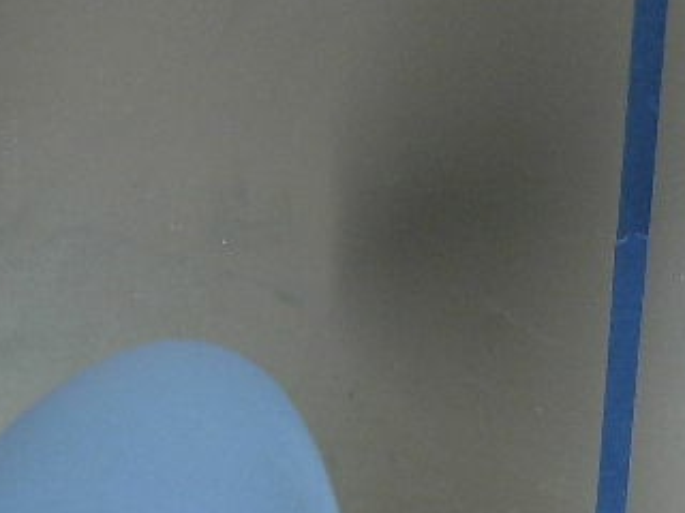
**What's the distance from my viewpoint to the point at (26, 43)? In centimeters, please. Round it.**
30 centimeters

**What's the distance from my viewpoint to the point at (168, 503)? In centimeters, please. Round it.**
13 centimeters

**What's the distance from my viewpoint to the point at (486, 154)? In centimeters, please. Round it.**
31 centimeters

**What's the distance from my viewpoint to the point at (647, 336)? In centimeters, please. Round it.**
32 centimeters

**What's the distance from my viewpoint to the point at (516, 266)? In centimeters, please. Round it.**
32 centimeters

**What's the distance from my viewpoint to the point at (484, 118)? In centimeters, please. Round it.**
31 centimeters

